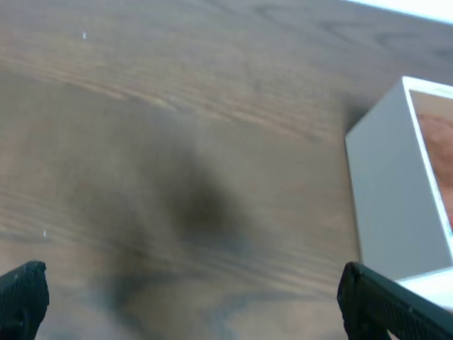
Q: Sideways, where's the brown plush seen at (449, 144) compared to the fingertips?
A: 9.4 inches right
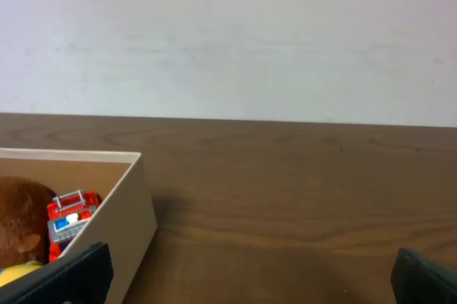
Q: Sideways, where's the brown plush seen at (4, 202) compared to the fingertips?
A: 8.5 inches left
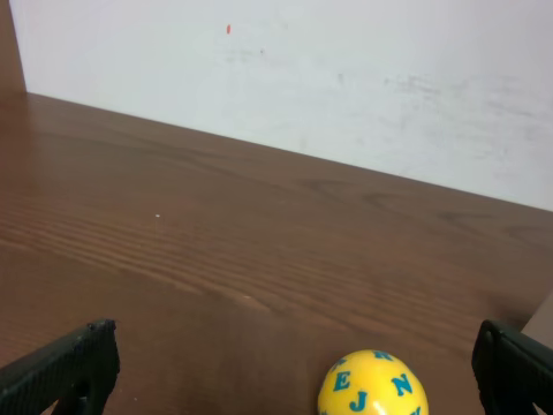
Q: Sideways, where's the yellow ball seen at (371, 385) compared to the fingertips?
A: 1.8 inches right
